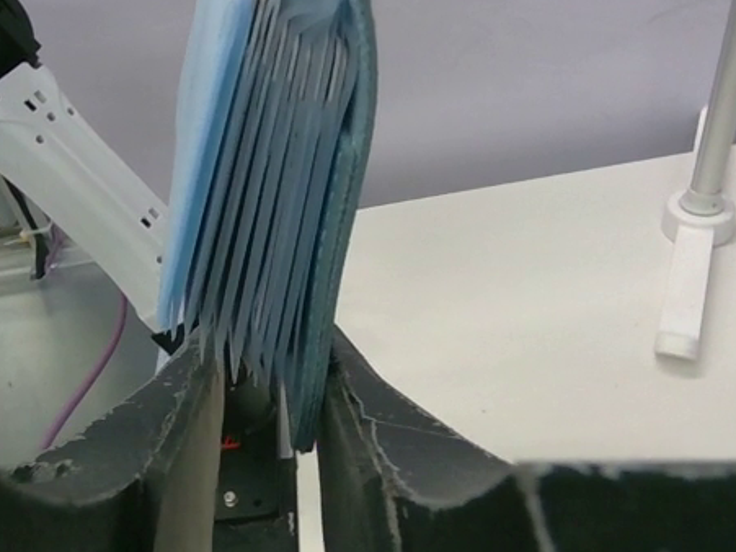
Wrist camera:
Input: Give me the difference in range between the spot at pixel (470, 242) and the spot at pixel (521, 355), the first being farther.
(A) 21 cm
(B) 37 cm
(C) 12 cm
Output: (C) 12 cm
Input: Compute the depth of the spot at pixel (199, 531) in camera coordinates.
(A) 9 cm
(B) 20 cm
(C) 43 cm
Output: (A) 9 cm
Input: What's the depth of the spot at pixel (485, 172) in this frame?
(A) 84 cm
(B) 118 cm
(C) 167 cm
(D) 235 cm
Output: (A) 84 cm
